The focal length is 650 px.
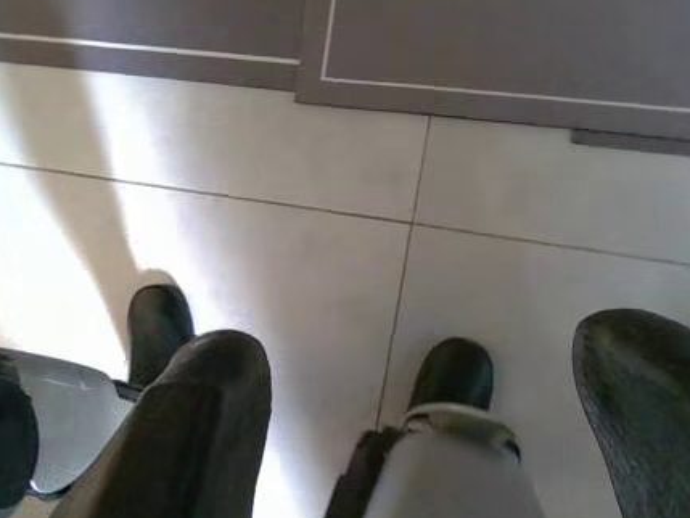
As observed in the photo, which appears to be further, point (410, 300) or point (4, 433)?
point (410, 300)

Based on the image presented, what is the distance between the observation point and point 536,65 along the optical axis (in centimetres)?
57.8

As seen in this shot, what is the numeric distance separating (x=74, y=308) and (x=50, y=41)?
10.99 inches

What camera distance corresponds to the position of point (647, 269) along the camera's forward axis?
58.0cm

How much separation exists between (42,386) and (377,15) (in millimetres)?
429

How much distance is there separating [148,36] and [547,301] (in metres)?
0.465

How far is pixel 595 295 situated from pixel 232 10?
17.02 inches

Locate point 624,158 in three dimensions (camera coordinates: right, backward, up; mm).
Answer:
(242, -575, 86)

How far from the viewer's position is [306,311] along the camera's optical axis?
24.87 inches

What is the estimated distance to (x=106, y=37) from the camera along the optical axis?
669 mm

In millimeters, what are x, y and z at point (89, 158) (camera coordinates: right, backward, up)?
(-263, -672, 103)

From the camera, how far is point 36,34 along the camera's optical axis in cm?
68.8

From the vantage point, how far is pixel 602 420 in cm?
9.5

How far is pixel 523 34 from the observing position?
1.902 ft

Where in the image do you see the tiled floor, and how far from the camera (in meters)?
[221, 229], 0.644 meters

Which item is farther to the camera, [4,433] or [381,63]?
[381,63]

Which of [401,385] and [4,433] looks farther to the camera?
[401,385]

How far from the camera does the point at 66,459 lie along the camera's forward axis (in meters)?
0.386

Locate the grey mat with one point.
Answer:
(587,5)
